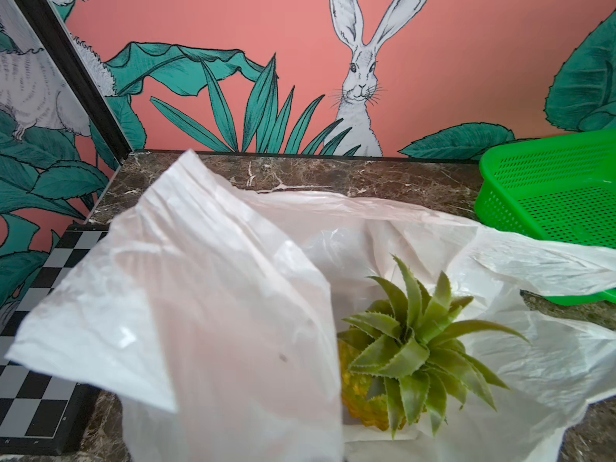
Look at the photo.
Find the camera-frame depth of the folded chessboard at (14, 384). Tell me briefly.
The depth is 28.6 cm.
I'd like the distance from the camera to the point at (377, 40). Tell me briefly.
Looks like 44.5 cm.
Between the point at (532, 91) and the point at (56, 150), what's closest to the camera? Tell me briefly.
Going with the point at (56, 150).
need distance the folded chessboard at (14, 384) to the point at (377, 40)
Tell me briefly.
Straight line: 68.3 cm.
